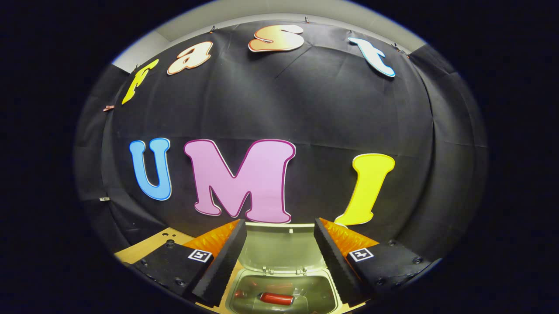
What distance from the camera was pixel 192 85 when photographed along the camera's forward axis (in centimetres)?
33.1

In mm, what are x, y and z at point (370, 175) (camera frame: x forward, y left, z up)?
(347, -264, -44)

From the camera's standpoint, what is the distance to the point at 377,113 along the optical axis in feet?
1.043

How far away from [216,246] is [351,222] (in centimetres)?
45.9

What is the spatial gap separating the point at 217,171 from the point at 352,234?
0.377 metres

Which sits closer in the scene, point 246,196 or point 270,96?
point 270,96

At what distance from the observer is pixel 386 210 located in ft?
1.226

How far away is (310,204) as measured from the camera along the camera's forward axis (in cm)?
38.5

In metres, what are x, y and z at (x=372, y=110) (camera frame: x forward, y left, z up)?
(0.318, -0.272, 0.169)

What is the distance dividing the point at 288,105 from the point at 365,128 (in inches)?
8.80

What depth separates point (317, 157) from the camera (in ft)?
1.151

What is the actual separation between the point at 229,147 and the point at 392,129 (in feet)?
1.623

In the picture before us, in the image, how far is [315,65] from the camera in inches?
12.15

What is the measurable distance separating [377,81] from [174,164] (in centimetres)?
75.4

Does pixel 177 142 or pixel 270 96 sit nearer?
pixel 270 96

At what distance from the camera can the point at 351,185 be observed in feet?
1.185

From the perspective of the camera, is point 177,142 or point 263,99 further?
point 177,142

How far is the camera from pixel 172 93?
336 mm

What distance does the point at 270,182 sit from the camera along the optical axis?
0.374 m

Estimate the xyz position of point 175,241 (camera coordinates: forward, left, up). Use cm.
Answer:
(48.7, 57.6, -50.5)

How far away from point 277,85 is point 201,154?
1.029 feet
